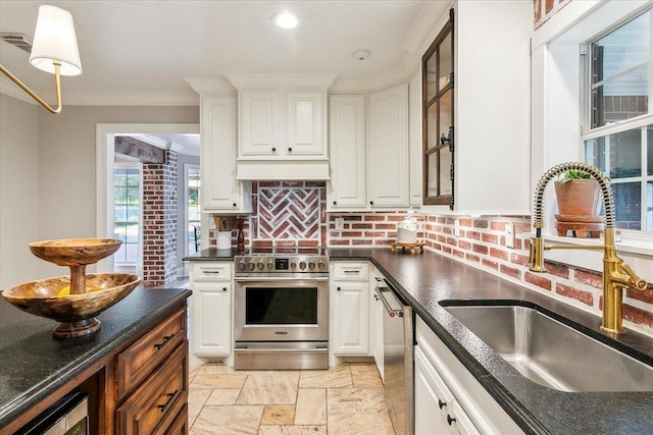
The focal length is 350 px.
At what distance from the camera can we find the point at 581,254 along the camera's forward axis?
132 centimetres

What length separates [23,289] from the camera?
100cm

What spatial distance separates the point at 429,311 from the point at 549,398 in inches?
23.0

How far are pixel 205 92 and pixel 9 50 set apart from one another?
1346mm

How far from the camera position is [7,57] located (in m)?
2.60

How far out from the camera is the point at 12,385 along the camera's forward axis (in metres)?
0.74

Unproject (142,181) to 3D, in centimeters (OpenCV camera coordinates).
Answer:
(-302, -59, 567)

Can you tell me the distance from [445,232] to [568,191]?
140cm

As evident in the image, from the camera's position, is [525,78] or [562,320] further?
[525,78]

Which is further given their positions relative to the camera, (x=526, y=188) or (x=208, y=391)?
(x=208, y=391)

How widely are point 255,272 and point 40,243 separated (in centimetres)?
191

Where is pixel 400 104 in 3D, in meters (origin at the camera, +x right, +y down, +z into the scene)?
(0.63, -0.97, 2.95)

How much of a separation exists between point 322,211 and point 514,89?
2.12m

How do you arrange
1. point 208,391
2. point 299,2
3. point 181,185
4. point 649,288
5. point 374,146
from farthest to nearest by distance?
point 181,185, point 374,146, point 208,391, point 299,2, point 649,288

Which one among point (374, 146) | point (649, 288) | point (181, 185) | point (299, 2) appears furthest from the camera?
point (181, 185)

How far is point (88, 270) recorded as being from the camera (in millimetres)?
3459

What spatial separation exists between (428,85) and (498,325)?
4.92ft

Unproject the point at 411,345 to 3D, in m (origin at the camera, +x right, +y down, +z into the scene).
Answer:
(0.39, 0.59, 1.58)

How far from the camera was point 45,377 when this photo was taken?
770 millimetres

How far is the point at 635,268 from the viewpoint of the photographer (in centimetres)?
111

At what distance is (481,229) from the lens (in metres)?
2.16

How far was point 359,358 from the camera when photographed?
2.96 m

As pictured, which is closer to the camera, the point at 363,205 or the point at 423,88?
the point at 423,88
